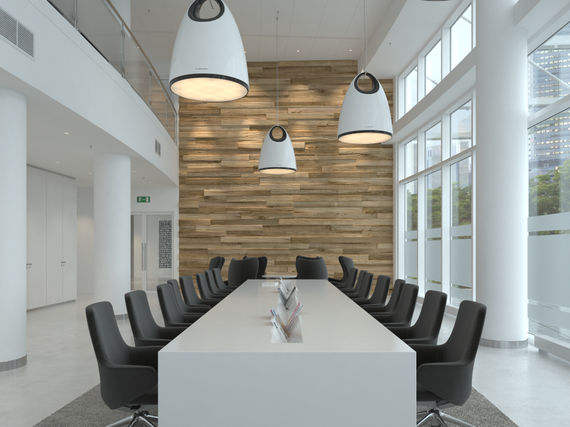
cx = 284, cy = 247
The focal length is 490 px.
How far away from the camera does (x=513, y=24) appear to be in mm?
6560

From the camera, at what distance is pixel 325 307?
16.5 ft

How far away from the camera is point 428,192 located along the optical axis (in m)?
11.9

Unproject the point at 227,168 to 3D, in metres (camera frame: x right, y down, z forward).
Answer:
(-1.66, -2.27, 14.19)

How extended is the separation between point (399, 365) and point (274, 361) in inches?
28.6

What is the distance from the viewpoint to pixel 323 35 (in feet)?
40.8

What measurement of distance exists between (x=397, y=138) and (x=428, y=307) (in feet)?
32.3

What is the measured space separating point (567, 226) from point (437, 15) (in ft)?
19.7

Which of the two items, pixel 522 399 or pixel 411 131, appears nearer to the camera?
pixel 522 399

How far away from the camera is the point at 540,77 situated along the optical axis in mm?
6974

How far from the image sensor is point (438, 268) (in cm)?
1123

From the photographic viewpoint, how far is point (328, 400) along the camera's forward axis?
9.40ft

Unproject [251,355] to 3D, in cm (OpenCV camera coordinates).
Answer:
(-19, 63, 287)

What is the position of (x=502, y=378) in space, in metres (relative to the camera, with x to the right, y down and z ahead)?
(2.23, 1.35, 5.05)

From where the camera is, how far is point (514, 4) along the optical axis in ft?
21.5

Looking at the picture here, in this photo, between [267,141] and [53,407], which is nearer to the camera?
[53,407]

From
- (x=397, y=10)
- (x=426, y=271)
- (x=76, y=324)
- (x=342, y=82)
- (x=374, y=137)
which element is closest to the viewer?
(x=374, y=137)

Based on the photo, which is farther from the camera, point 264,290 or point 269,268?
point 269,268

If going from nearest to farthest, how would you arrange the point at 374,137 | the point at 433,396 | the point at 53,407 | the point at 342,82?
the point at 433,396 < the point at 53,407 < the point at 374,137 < the point at 342,82

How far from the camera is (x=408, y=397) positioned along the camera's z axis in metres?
2.86

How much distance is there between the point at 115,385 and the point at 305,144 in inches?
467

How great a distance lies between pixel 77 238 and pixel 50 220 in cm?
334

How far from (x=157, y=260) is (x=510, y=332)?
409 inches
